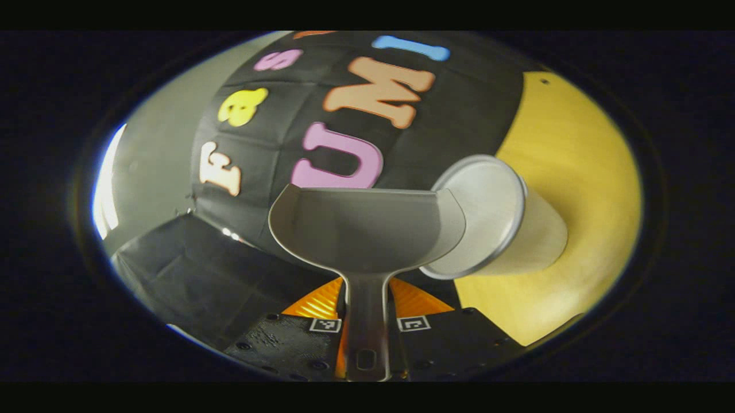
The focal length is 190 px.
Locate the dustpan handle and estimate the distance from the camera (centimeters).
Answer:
(365, 321), 9.0 centimeters

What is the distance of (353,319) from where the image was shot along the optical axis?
0.092 m

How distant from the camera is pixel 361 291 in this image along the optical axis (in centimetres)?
10.7

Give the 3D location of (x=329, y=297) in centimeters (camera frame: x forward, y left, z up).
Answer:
(9.8, 2.2, -6.0)

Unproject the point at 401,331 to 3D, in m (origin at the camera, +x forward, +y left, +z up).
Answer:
(0.062, -0.015, -0.060)

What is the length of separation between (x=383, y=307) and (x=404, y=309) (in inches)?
0.50

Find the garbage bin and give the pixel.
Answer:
(516,229)

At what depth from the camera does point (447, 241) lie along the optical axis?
0.449ft

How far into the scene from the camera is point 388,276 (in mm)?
117

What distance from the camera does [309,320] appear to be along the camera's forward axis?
69mm

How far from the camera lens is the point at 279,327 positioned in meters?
0.060

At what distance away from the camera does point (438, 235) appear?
146 millimetres

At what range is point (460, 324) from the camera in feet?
0.198

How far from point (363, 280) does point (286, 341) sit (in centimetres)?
7.1
